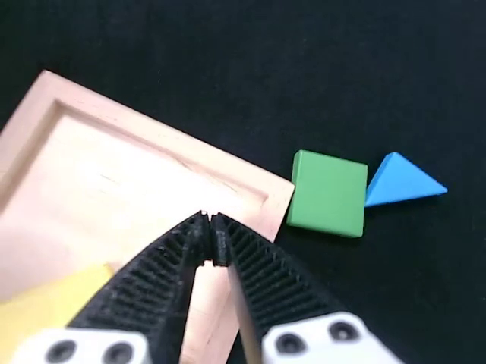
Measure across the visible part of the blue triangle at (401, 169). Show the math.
Real size ≈ 2.4 cm
Edges: (398, 152), (406, 199)
Size in the image = sqrt((406 - 398)^2 + (199 - 152)^2) = 48 px
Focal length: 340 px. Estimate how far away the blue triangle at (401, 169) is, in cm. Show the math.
Distance from the camera = focal length * real size / size in the image = 340 * 2.4 / 48 = 17.0 cm
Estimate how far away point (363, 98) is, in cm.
18.8
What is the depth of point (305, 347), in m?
0.074
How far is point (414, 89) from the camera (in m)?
0.196
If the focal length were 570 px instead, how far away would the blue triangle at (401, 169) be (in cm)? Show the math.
Distance from the camera = focal length * real size / size in the image = 570 * 2.4 / 48 = 28.5 cm
